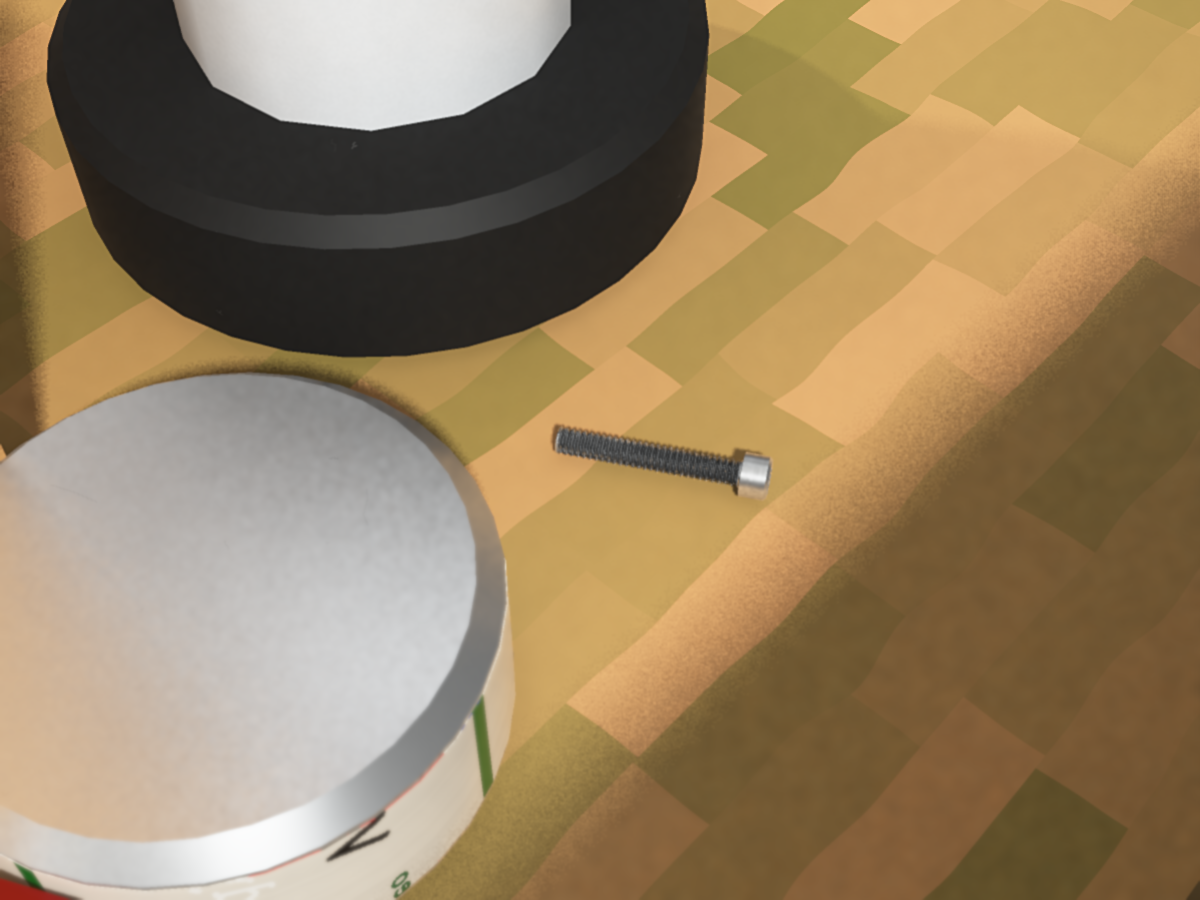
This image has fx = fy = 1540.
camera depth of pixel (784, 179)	13 inches
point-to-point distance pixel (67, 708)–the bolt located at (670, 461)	4 inches
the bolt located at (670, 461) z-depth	10 inches
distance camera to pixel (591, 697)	9 inches
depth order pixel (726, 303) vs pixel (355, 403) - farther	pixel (726, 303)
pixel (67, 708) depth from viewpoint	8 inches
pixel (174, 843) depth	7 inches
